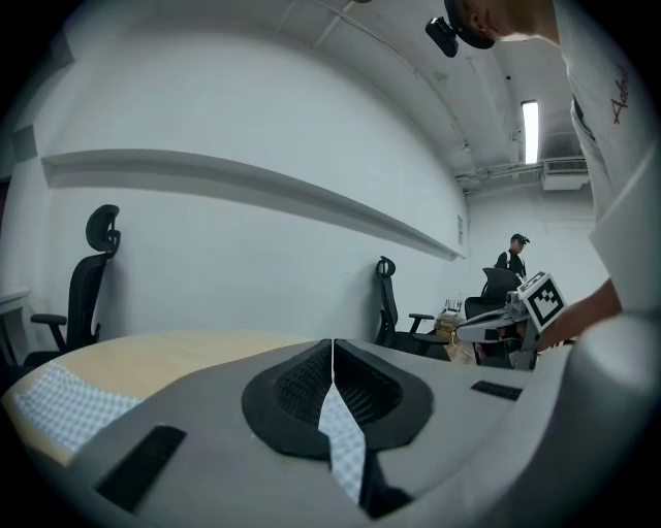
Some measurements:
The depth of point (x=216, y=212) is 0.68 metres.
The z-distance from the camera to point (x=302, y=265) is 0.97 metres.
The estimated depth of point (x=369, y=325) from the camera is 1.35 metres.
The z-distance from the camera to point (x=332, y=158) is 0.90 metres.
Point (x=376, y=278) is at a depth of 1.37 metres.
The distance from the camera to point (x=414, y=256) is 1.74 metres.
